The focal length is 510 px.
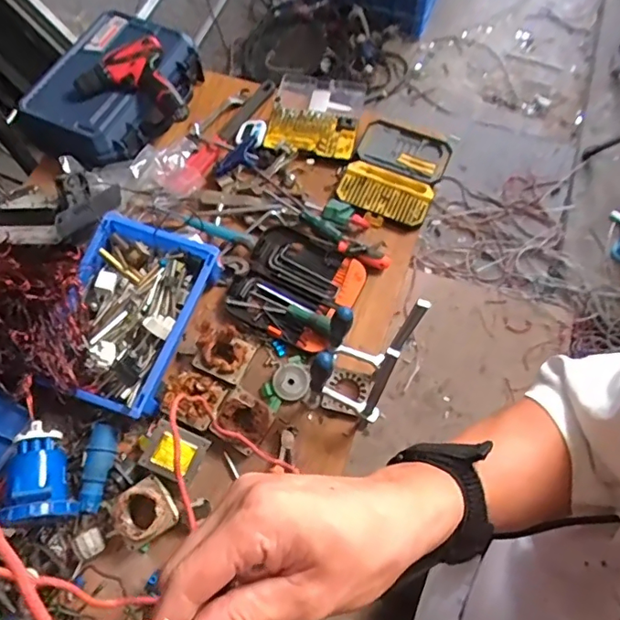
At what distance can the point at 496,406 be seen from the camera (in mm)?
1649

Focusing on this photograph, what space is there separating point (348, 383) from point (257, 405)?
0.540 ft

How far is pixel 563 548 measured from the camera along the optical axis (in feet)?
1.31

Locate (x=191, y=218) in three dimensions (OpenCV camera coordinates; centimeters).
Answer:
(-22.7, -17.6, 97.8)

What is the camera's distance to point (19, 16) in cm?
161.9

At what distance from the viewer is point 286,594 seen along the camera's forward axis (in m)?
0.21

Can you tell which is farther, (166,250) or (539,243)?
(539,243)

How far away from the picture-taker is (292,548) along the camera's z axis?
0.686 feet

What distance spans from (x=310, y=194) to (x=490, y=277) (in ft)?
3.57

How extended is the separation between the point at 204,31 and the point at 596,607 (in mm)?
2474

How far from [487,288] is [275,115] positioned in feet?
3.58

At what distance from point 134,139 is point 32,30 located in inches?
38.52

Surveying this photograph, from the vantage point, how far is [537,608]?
38.1cm

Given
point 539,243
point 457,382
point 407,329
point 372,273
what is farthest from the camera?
point 539,243

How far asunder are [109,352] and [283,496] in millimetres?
668

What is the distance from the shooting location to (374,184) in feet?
3.54

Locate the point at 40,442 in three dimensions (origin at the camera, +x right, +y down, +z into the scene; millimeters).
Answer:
(-405, 199, 768)

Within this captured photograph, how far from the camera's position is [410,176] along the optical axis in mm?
1083

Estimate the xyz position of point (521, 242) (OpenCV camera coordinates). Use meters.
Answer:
(0.841, -0.267, 2.030)

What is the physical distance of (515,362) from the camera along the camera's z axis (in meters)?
1.75

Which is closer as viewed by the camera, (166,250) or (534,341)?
(166,250)

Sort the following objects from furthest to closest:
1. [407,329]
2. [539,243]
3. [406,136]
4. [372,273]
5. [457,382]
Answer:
[539,243]
[457,382]
[406,136]
[372,273]
[407,329]

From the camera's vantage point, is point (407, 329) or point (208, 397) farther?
point (208, 397)
